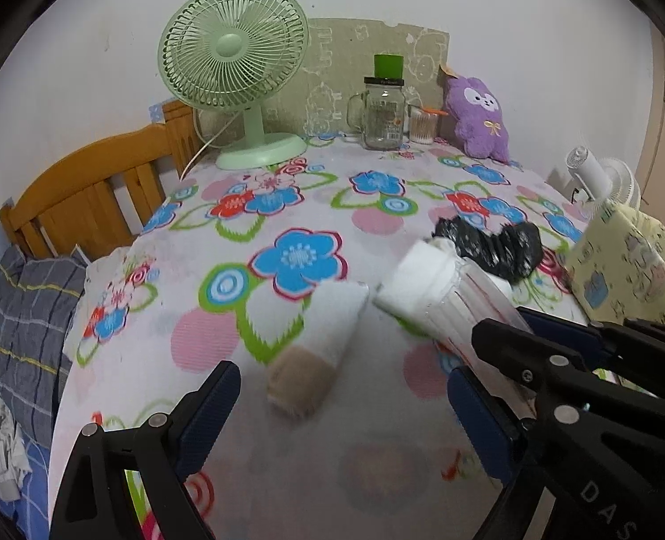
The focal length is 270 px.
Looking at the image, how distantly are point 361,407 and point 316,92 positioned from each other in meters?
0.590

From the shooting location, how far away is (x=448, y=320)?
5.00 inches

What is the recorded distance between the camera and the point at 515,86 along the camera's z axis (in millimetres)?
475

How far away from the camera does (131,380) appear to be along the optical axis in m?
0.146

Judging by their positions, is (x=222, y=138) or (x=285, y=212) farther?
(x=222, y=138)

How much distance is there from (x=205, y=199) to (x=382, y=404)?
338 millimetres

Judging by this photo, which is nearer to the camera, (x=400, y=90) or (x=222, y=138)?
(x=400, y=90)

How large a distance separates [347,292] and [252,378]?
0.083 m

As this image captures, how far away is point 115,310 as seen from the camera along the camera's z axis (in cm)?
19.6

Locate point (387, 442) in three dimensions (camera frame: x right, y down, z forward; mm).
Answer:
(29, 91, 122)

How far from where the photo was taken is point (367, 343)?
0.562 ft

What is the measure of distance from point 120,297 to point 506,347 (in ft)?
0.985

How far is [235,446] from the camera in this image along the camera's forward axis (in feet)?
0.397

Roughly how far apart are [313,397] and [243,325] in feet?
0.254

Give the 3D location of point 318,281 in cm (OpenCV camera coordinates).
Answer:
(-1.1, 0.9, 21.6)

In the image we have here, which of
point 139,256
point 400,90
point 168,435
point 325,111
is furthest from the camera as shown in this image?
point 325,111

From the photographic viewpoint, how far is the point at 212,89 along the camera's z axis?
0.294 meters

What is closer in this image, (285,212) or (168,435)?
(168,435)

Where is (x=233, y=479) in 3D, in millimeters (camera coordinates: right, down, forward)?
(-54, 109, 106)

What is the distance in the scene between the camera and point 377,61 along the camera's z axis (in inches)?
14.51

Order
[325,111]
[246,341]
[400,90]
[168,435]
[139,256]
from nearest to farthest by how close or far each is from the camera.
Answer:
[168,435] < [246,341] < [139,256] < [400,90] < [325,111]

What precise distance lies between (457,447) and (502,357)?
0.237ft

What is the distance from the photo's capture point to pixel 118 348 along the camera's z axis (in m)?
0.166
